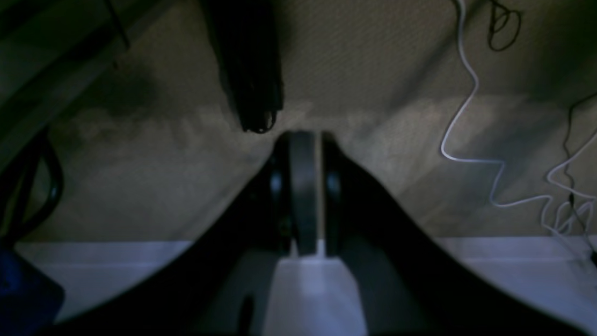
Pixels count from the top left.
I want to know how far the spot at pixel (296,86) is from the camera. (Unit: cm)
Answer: 63.6 centimetres
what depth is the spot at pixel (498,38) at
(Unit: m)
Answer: 0.565 metres
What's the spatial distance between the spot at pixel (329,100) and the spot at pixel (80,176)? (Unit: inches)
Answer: 29.5 inches
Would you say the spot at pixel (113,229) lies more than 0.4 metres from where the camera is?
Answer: yes
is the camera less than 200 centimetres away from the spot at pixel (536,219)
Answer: yes
